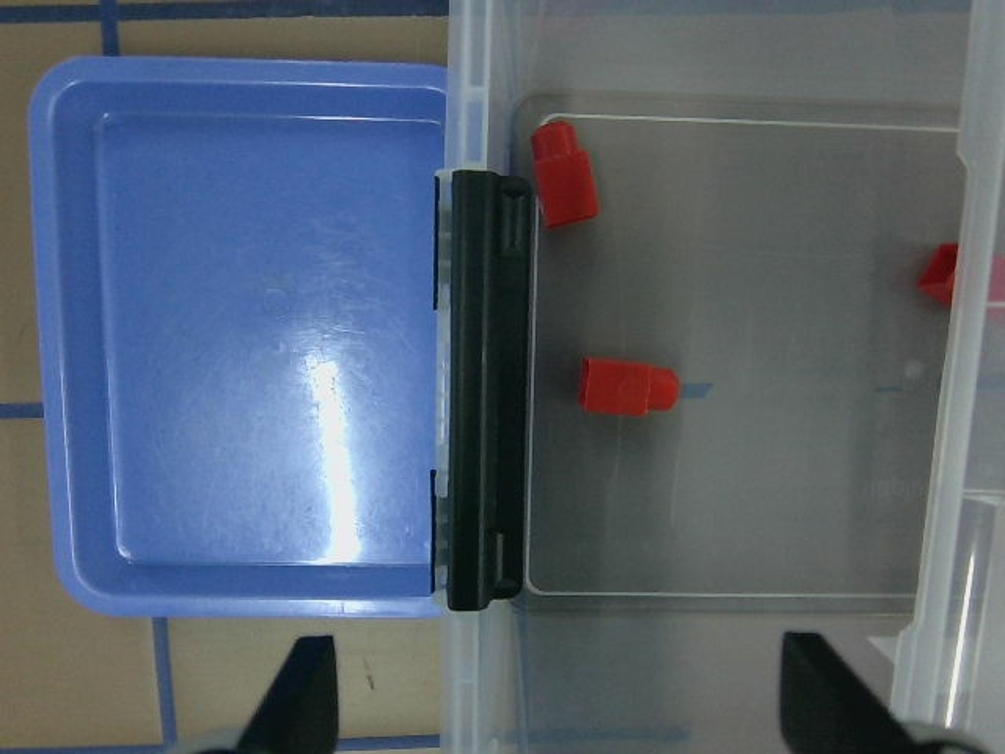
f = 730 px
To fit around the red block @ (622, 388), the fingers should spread 32mm.
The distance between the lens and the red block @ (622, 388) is 433mm.
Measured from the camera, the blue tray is 449mm away.
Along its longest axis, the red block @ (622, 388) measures 61mm.
